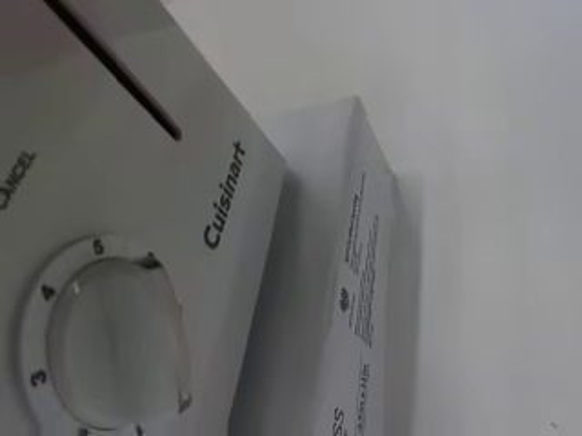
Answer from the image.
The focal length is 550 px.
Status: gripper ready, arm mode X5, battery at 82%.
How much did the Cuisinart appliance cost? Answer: Can't tell from the photo.
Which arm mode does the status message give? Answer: X5
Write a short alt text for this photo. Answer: A Cuisinart appliance with a numbered dial sits beside a white box with dark printing.
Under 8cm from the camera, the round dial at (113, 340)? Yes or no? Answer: no
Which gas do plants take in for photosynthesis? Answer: Carbon dioxide.
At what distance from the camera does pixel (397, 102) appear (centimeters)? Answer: 32.2cm
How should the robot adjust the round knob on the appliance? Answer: Grip its sides and turn gently.
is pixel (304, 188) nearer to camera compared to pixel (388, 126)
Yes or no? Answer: yes
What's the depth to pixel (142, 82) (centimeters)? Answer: 15.2cm
